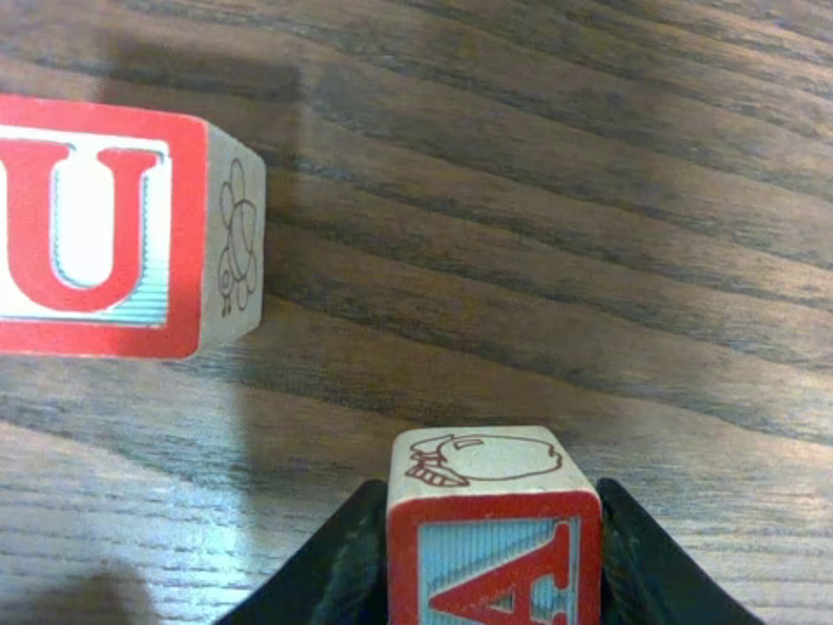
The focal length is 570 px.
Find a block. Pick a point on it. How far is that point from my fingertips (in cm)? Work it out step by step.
Where the fingertips would meet: at (477, 513), depth ≈ 9.5 cm
Block: at (99, 205), depth ≈ 6.7 cm
Ahead = object depth − fingertip depth = 6.7 − 9.5 = -2.8 cm
Right of the fingertips ≈ -4.5 cm
Down from the fingertips ≈ -4.7 cm
Total distance = √(ahead² + right² + down²) = √((-2.8)² + (-4.5)² + (-4.7)²) = 7.1 cm
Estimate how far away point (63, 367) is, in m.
0.10
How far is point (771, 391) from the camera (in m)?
0.11
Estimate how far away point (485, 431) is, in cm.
10.2
